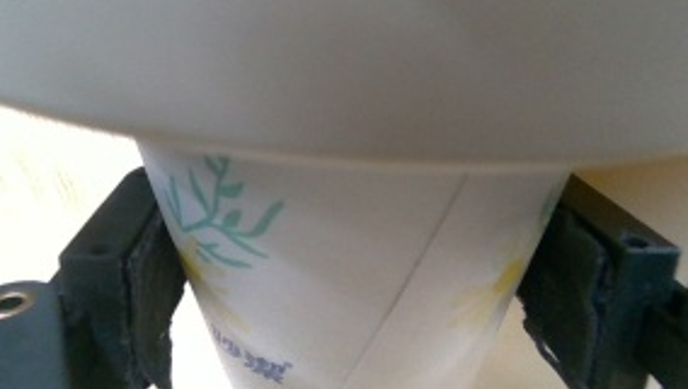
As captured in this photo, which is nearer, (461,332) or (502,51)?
(502,51)

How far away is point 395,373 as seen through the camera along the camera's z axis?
8.0 centimetres

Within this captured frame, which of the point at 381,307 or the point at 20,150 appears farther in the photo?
the point at 20,150

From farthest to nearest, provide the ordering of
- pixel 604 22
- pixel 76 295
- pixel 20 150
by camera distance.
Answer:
pixel 20 150
pixel 76 295
pixel 604 22

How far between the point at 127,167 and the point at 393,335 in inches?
10.66

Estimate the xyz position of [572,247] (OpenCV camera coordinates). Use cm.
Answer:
(3.4, 0.8, 8.2)

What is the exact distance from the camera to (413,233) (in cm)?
6.0

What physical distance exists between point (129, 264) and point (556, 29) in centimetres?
5.6

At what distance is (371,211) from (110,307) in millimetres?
37

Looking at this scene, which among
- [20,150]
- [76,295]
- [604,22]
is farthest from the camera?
[20,150]

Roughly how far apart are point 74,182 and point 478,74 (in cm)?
29.4

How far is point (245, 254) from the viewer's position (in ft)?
0.210

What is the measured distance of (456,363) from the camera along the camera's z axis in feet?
0.276

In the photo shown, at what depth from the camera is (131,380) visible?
72 mm

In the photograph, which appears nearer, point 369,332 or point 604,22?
point 604,22

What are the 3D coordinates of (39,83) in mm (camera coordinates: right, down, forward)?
(-25, -9, 40)

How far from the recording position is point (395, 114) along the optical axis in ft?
0.146

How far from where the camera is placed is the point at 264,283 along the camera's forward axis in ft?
0.220

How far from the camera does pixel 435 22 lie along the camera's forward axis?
0.041 m

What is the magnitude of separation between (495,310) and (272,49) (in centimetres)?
5.6

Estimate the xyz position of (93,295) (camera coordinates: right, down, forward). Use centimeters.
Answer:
(-3.2, 1.3, 6.6)

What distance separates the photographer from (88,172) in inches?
11.71

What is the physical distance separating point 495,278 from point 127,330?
49 mm
